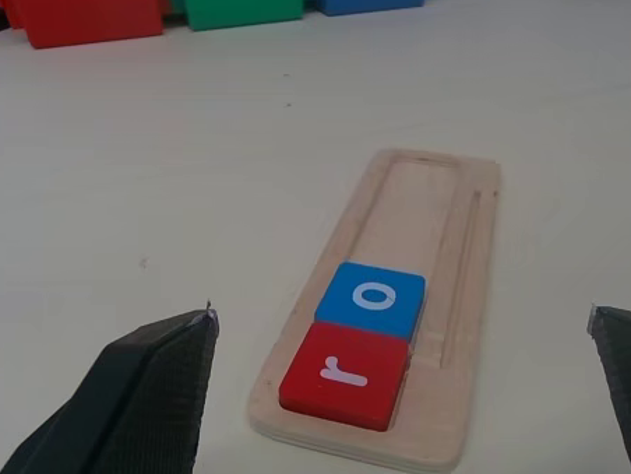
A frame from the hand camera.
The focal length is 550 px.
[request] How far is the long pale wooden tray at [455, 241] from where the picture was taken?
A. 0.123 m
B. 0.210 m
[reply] B
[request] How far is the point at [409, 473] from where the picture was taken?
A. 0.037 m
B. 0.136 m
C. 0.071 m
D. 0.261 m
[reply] B
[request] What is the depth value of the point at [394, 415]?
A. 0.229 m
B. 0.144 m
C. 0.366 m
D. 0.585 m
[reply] B
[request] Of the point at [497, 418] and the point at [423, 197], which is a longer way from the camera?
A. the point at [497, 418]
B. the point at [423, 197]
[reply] B
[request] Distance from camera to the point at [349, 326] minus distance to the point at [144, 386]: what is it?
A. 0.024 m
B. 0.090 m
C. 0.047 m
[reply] B
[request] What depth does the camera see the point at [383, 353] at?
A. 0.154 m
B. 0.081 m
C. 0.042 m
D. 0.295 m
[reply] A
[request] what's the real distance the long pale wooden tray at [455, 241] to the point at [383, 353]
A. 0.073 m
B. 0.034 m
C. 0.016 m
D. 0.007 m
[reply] A
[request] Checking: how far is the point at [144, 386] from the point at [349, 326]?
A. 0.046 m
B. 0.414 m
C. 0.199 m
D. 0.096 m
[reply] D
